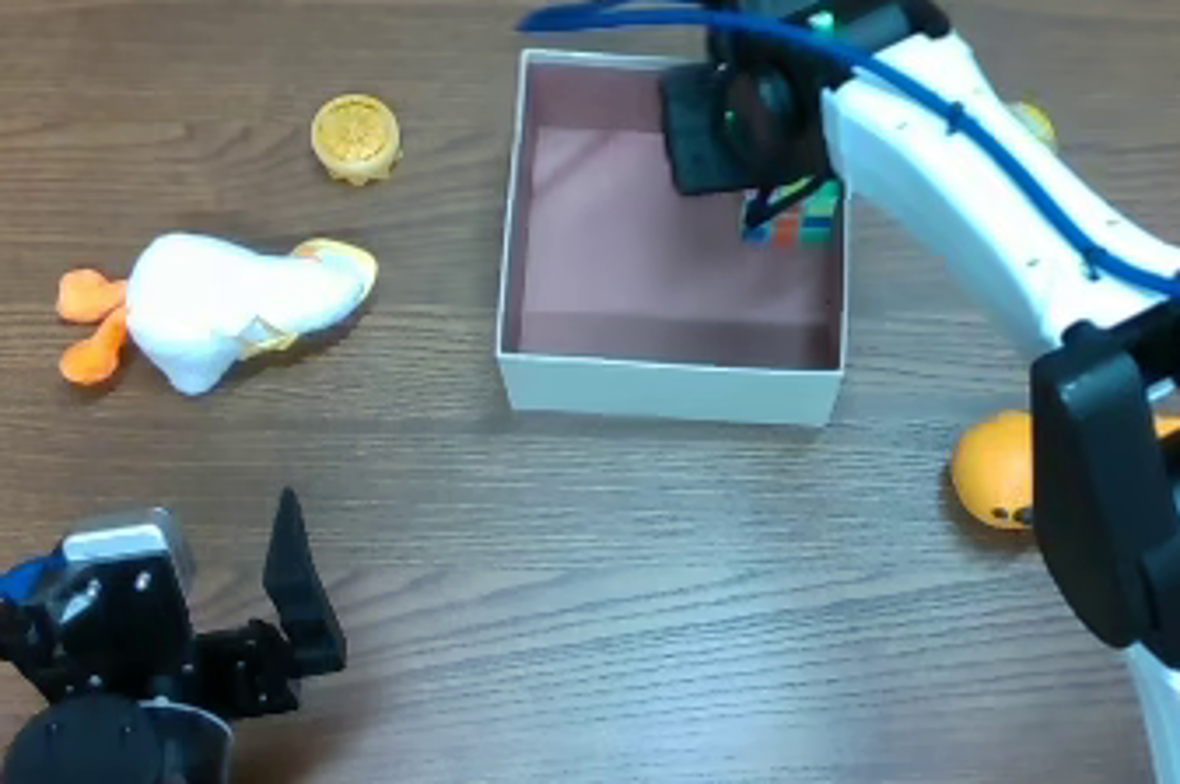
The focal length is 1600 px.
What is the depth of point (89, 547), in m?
0.770
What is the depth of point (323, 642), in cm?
73.3
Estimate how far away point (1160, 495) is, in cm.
54.6
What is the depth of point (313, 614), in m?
0.719
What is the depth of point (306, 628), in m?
0.722
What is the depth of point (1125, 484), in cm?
54.0
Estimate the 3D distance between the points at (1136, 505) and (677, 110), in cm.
39.1
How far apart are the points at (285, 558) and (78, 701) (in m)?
0.134
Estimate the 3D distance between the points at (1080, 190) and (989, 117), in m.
0.055
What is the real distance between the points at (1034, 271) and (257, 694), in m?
0.398
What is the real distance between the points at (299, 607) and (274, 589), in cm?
1.7
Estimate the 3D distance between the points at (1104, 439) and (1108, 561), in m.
0.049
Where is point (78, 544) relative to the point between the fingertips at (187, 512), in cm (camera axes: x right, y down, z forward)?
-4.5, 1.3, -1.9
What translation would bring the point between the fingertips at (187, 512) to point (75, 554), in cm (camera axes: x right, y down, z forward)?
-4.5, 1.8, -2.3
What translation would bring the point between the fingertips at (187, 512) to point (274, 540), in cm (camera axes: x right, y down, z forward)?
5.4, 0.9, -4.3
